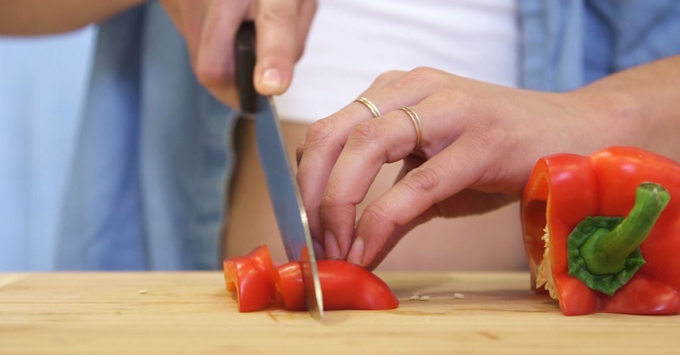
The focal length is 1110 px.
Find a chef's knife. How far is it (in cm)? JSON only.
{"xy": [277, 169], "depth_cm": 53.9}
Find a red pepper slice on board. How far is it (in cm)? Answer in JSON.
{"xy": [291, 284], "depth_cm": 47.6}
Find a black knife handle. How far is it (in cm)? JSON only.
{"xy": [246, 66], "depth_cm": 61.4}
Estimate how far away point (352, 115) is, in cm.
51.0
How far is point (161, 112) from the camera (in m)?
0.791
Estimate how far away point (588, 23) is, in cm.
76.3
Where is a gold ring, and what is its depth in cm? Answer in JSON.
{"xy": [416, 125], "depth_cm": 49.3}
